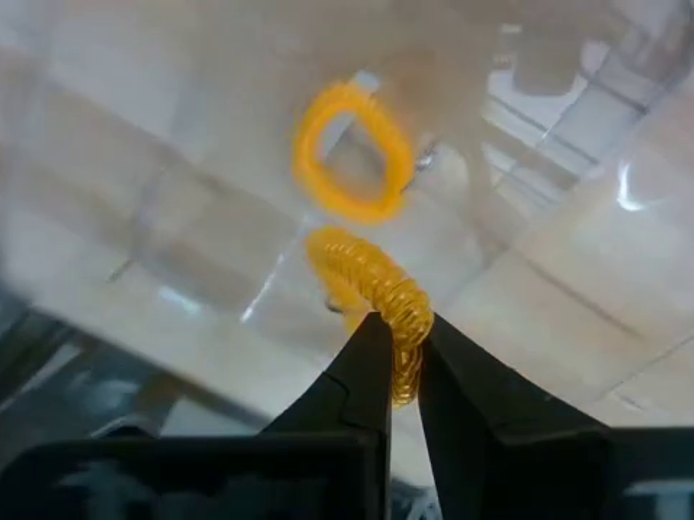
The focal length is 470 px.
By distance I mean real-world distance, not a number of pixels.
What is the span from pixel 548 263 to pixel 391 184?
8.5cm

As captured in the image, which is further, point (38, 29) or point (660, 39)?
point (38, 29)

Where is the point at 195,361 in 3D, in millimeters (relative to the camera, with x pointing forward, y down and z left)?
(283, 60, 89)

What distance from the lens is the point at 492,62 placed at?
167 millimetres

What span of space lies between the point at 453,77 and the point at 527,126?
0.113ft

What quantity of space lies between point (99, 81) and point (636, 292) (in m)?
0.25

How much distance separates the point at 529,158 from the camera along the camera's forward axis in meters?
0.18

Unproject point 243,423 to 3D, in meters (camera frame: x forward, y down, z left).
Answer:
(0.301, 0.104, 0.065)

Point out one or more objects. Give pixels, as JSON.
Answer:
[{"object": "orange coiled spring keychain", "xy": [372, 296]}]

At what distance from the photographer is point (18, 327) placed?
0.27m

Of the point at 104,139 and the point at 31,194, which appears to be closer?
the point at 104,139

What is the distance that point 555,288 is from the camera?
216 mm

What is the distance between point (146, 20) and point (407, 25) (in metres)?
0.10

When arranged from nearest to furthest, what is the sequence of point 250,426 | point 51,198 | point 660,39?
point 660,39, point 51,198, point 250,426

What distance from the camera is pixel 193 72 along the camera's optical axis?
0.19 m

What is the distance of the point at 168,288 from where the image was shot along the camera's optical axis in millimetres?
253

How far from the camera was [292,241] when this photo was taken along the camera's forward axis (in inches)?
8.82

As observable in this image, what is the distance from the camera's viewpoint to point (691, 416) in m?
0.25
